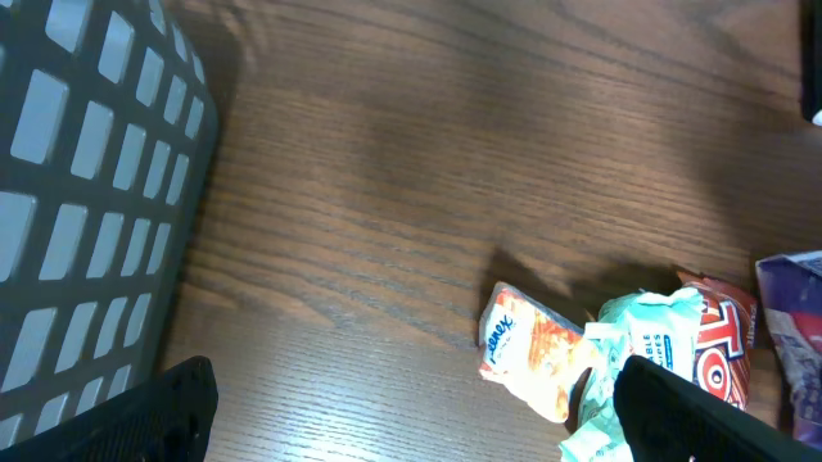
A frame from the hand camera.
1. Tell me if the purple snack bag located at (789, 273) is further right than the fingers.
Yes
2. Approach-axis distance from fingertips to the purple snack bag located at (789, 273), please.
Approximately 13.5cm.
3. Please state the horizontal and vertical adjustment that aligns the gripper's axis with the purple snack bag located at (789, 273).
21.8cm right and 5.5cm down.
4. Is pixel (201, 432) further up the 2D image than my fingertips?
No.
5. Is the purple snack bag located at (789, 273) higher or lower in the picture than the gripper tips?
Higher.
